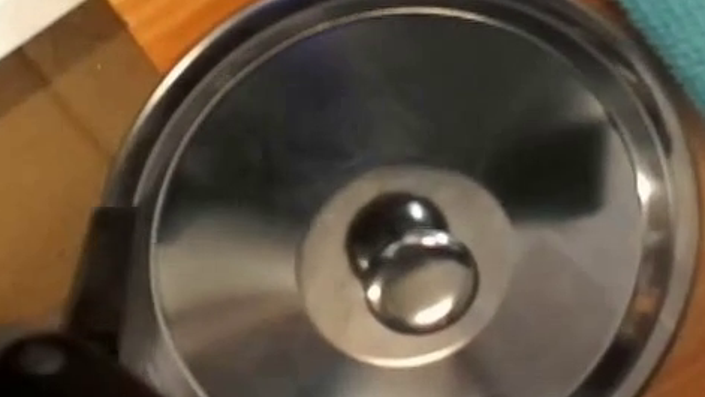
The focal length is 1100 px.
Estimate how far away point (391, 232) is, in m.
0.174
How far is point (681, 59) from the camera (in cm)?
16.6
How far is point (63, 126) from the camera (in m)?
0.262
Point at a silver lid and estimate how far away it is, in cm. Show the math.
Pixel: (404, 173)
Endpoints: (157, 93), (668, 340)
Apparent size = √((668 - 157)² + (340 - 93)²) = 568 px
Physical size ≈ 9.3 cm
Depth = focal length × physical size / apparent size = 1100 × 9.3 / 568 = 18.0 cm
